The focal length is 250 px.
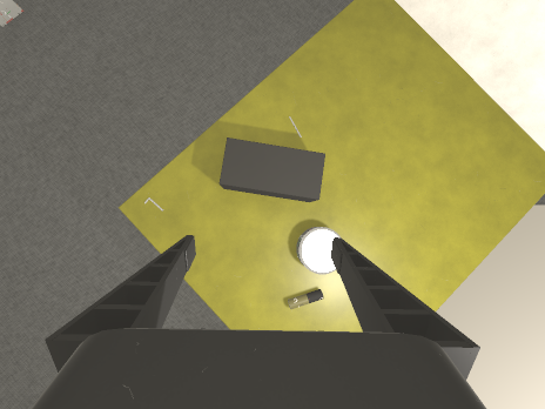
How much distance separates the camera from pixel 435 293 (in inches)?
20.05

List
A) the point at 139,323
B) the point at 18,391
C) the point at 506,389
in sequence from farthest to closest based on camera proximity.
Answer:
1. the point at 18,391
2. the point at 506,389
3. the point at 139,323

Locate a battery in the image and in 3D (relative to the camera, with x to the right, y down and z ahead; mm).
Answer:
(305,299), at (61, 173, 470)

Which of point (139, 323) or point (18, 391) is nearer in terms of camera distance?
point (139, 323)

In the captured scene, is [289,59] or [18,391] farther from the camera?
[18,391]

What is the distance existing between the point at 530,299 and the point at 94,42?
1.96 metres

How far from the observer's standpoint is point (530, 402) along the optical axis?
39.0 centimetres

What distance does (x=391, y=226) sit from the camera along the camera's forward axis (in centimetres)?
51.0

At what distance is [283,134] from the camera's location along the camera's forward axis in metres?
0.50

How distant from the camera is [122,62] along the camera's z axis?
130.7cm

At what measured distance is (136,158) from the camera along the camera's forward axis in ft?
4.22

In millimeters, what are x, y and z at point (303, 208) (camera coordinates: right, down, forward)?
(60, 7, 497)

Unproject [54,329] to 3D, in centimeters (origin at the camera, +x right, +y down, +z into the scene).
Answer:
(-106.5, 60.9, 120.7)

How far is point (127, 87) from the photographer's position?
51.26 inches

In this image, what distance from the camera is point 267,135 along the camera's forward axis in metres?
0.50

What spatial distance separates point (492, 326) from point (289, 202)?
1.516 ft

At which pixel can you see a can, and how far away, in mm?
[316,249], 459 mm

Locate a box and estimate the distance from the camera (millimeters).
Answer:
(271, 171), 422 millimeters

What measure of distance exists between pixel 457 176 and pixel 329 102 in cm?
30.1

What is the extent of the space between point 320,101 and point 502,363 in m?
0.57
